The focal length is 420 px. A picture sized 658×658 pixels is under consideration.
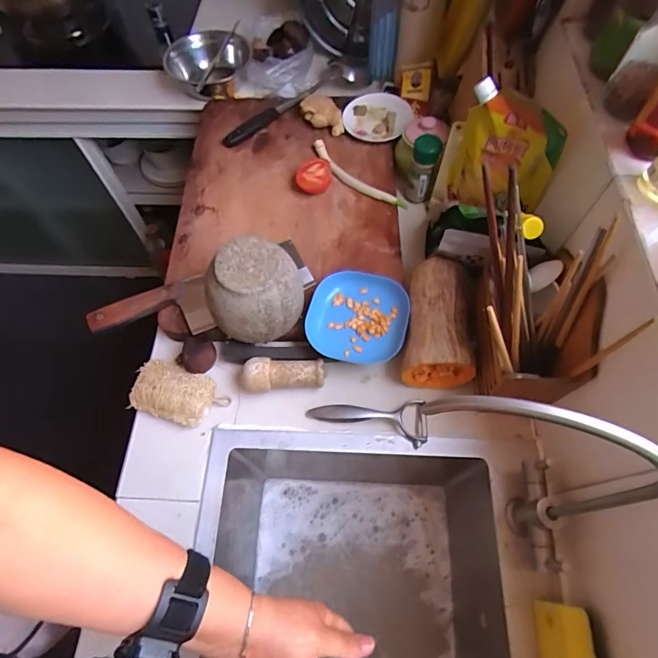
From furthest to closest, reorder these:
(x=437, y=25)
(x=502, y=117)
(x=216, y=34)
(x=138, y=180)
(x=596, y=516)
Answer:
(x=138, y=180)
(x=216, y=34)
(x=437, y=25)
(x=502, y=117)
(x=596, y=516)

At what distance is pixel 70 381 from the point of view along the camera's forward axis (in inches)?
68.70

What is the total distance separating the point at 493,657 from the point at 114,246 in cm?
142.0

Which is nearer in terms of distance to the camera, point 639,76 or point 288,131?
point 639,76

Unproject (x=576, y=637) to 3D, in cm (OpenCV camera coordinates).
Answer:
(22.4, 28.0, 38.4)

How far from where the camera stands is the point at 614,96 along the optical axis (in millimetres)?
412

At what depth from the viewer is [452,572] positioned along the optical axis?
25.25 inches

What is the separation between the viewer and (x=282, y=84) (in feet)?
2.699

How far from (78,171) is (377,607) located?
1.179 metres

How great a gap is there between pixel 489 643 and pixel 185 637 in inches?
20.86

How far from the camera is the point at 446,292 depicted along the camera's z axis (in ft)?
1.773

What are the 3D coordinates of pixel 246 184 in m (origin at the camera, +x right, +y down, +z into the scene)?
(-0.137, -0.240, 0.705)

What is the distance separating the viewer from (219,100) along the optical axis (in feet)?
2.639

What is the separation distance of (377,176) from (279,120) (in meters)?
0.211

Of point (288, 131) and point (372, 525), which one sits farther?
point (288, 131)

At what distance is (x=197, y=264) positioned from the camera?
628 millimetres

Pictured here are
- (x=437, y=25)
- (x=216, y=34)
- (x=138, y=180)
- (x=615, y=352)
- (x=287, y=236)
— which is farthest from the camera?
(x=138, y=180)

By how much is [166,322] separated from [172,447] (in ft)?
0.558

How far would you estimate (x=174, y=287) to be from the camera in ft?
1.944

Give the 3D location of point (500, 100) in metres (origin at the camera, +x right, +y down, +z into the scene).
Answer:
(0.192, -0.257, 0.475)

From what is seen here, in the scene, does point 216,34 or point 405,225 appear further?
point 216,34

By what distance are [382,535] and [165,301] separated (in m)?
0.483

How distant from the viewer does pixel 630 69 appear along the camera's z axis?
39.5cm
